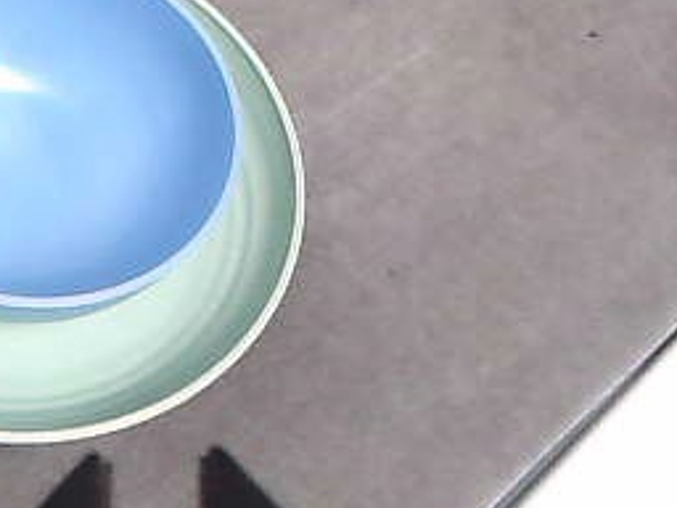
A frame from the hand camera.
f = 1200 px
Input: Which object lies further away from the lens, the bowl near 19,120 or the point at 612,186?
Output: The point at 612,186.
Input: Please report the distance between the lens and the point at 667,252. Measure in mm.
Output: Approx. 497 millimetres.
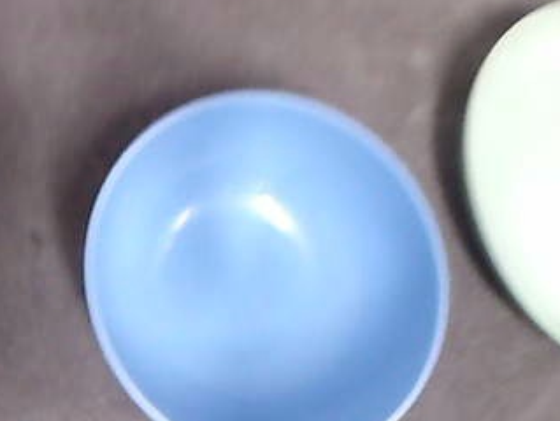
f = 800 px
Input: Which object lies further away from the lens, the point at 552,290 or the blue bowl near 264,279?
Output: The point at 552,290.
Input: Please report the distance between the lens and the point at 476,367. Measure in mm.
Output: Approx. 366 millimetres.
